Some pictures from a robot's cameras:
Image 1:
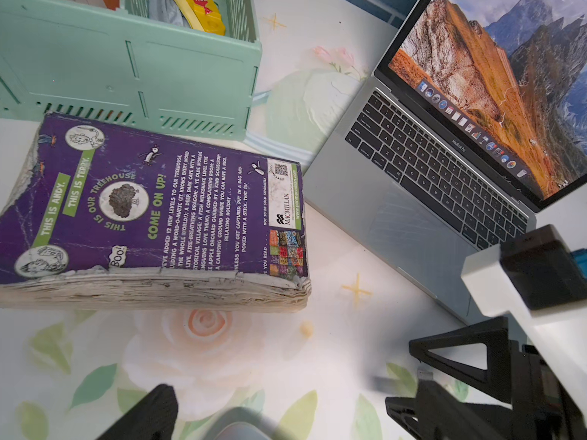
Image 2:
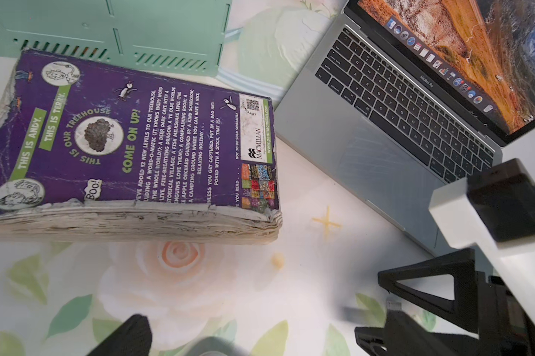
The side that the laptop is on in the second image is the right.
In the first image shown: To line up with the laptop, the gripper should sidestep right.
